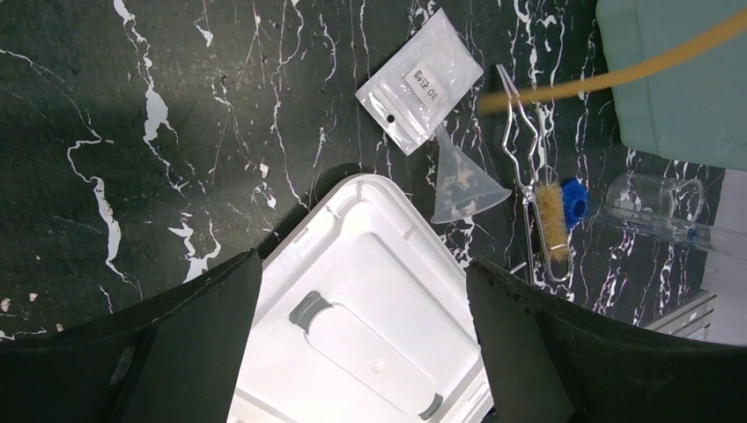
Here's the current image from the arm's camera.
TCP lateral offset to the funnel - 90 mm to the right
hand lateral shift for the blue cap - 216 mm to the right
remaining stroke from the jaw tips to the funnel - 145 mm
the white packet camera depth - 263 mm
left/right shift for the white packet - 36 mm to the right
